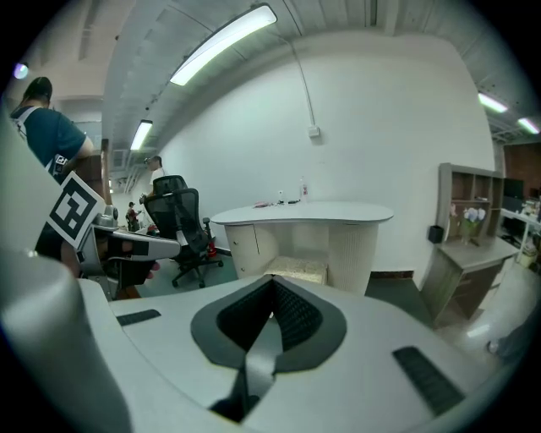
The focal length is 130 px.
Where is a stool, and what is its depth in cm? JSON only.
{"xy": [297, 266], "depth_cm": 72.7}
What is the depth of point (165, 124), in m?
1.75
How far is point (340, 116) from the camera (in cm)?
78.0
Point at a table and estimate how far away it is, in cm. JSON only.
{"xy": [313, 213], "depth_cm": 68.2}
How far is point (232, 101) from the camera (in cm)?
113.5
